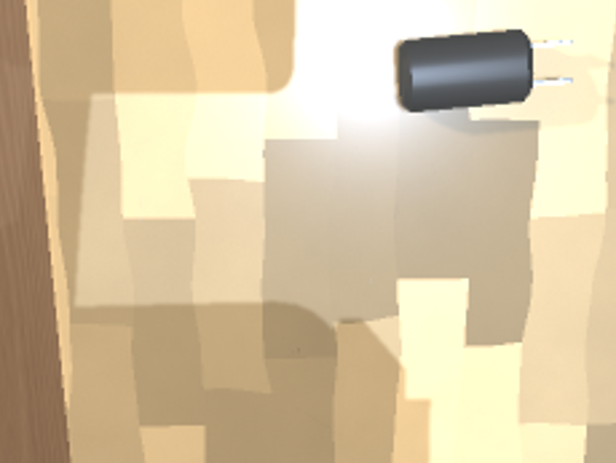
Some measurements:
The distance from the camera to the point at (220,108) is 29.7 centimetres.
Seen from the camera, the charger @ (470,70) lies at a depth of 27.1 centimetres.
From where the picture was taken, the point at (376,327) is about 31.5 centimetres away.
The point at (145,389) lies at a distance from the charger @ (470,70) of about 17.2 centimetres.
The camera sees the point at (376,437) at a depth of 32.5 centimetres.
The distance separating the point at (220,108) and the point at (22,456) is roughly 92.2 centimetres.
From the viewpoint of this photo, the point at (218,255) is 30.9 centimetres away.
